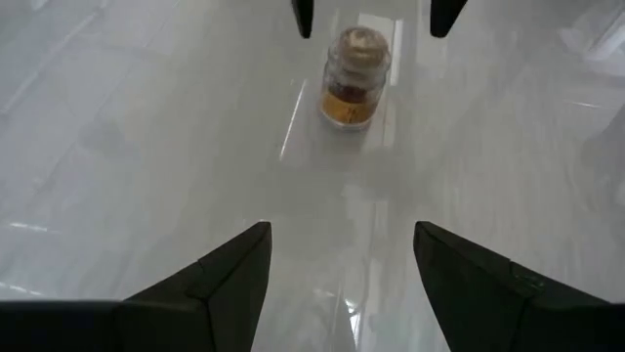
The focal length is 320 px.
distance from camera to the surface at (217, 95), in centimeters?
23.4 centimeters

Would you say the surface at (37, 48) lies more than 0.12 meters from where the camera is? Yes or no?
Yes

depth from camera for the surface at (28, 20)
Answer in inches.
10.0 inches

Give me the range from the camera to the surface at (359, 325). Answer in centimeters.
16.6 centimeters

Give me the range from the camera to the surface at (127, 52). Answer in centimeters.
24.7 centimeters

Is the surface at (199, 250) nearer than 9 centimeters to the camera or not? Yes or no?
No

